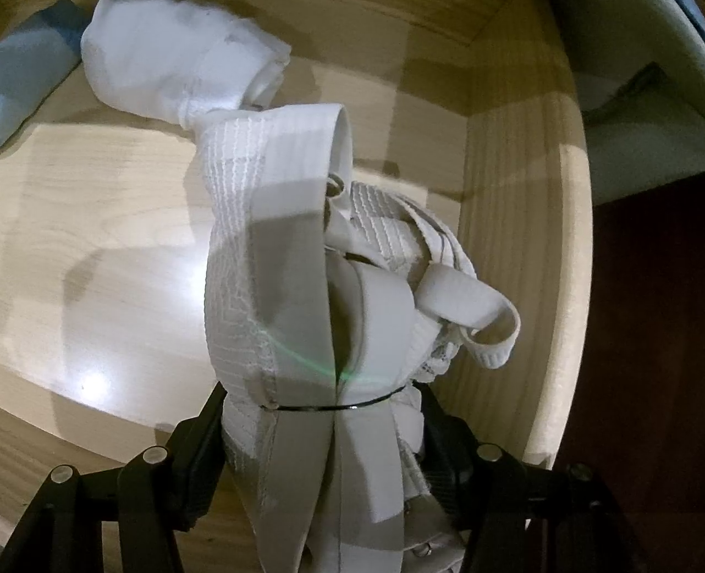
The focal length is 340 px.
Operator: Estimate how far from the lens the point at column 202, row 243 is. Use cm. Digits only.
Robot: 12.5
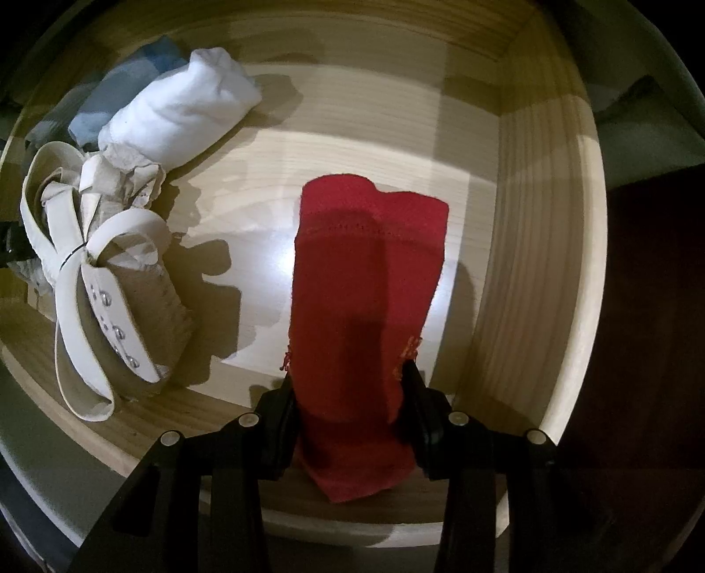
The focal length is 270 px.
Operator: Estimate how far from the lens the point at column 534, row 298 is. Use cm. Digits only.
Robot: 9.4
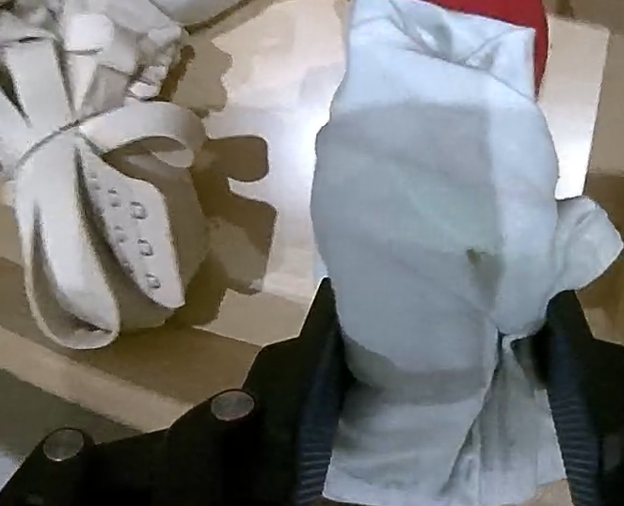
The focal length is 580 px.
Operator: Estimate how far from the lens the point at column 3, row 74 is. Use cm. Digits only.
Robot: 19.6
